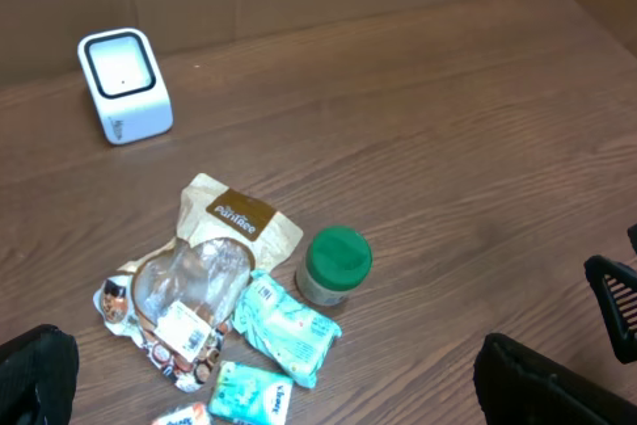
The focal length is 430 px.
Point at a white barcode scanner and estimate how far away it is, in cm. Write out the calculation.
Location: (127, 87)
Edge pixels: (108, 30), (143, 137)
Size in pixels = sqrt((143 - 108)^2 + (137 - 30)^2) = 113 px
Real size: about 14.1 cm
Depth = focal length * real size / size in pixels = 430 * 14.1 / 113 = 53.7 cm
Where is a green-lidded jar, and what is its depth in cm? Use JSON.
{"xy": [333, 269], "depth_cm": 43.3}
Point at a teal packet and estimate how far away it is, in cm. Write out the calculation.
Location: (287, 329)
Edge pixels: (240, 298), (324, 358)
Size in pixels = sqrt((324 - 240)^2 + (358 - 298)^2) = 103 px
Real size: about 10.8 cm
Depth = focal length * real size / size in pixels = 430 * 10.8 / 103 = 45.1 cm
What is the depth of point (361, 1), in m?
0.731
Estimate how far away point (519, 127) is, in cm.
68.2
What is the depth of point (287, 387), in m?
0.428
